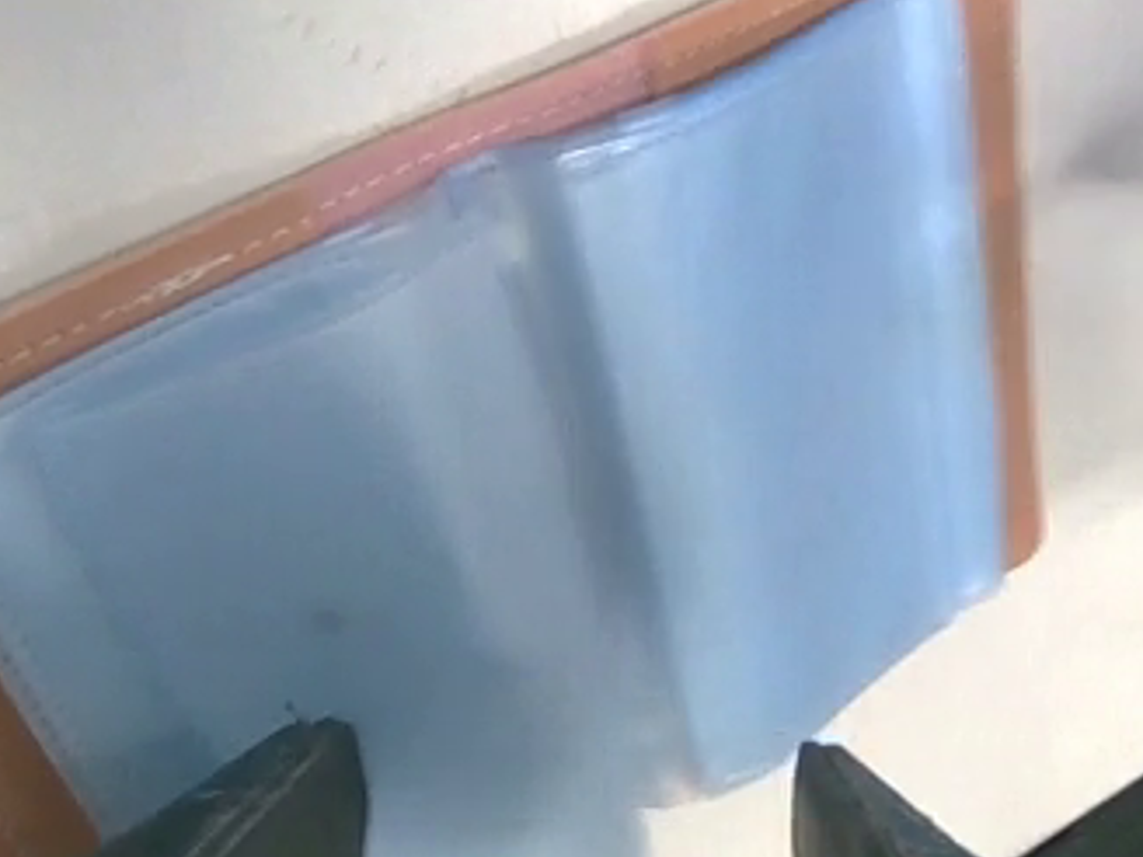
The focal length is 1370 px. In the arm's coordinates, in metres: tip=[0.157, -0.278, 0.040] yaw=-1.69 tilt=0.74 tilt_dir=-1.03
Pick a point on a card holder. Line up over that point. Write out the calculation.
Card holder: at (534, 388)
Going straight down, the gripper lands at: (463, 665)
Offset right in the picture ≈ 0.011 m
Offset up in the picture ≈ 0.033 m
Picture right, in the arm's axes = (cos(yaw), sin(yaw)) = (cos(-1.69), sin(-1.69)) = (-0.119, -0.993)
Picture up, in the arm's axes = (-sin(yaw), cos(yaw)) = (0.993, -0.119)
Move = offset right × picture right + offset up × picture up = 0.011 × (-0.119, -0.993) + 0.033 × (0.993, -0.119) = (0.031, -0.015) m
Goal = tip + move = (0.157, -0.278) + (0.031, -0.015) = (0.188, -0.293) m
Distance to move = √(0.031² + (-0.015)²) = 0.034 m
Lined up before the move (within 0.02 m)? 0.034 ≥ 0.02, so no
